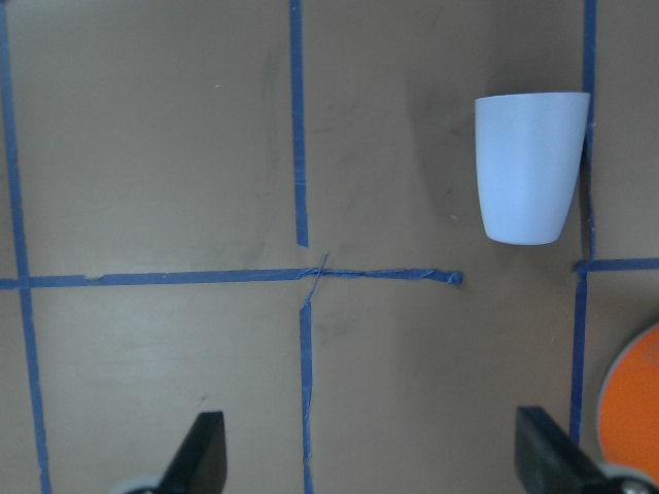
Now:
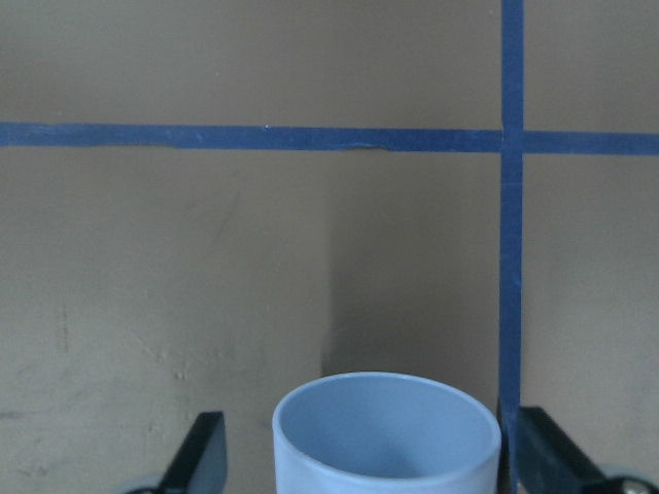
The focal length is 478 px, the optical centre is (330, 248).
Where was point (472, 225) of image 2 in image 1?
[566, 19]
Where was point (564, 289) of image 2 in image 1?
[618, 54]
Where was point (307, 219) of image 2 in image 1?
[476, 19]
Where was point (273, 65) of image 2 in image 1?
out of view
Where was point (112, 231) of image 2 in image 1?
[374, 30]
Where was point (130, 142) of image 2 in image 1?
out of view
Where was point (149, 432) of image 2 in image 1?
[393, 139]
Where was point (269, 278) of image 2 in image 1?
[456, 53]
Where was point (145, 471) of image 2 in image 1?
[391, 161]
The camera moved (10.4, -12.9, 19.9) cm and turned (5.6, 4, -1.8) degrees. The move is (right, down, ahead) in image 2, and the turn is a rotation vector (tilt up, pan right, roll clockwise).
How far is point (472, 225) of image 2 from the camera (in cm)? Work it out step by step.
Same point in image 1: (566, 19)
Lens distortion: small
Corrected for the turn = (566, 19) rotated by (-5.6, -4, 1.8) degrees = (523, 86)
Shift in y = 86 - 225 = -139 px
Pixels from centre = 86 - 248 = -162 px
Depth = (focal length * move down - pixels from centre * move ahead) / shift = (478 * (-12.9) - (-162) * 19.9) / (-139) = (-6166.2 - (-3223.8)) / (-139) = -2942.4 / (-139) = 21.2 cm
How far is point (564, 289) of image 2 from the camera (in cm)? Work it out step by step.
Same point in image 1: (618, 54)
Lens distortion: small
Corrected for the turn = (618, 54) rotated by (-5.6, -4, 1.8) degrees = (571, 121)
Shift in y = 121 - 289 = -168 px
Pixels from centre = 121 - 248 = -127 px
Depth = (focal length * move down - pixels from centre * move ahead) / shift = (478 * (-12.9) - (-127) * 19.9) / (-168) = (-6166.2 - (-2527.3)) / (-168) = -3638.9 / (-168) = 21.7 cm
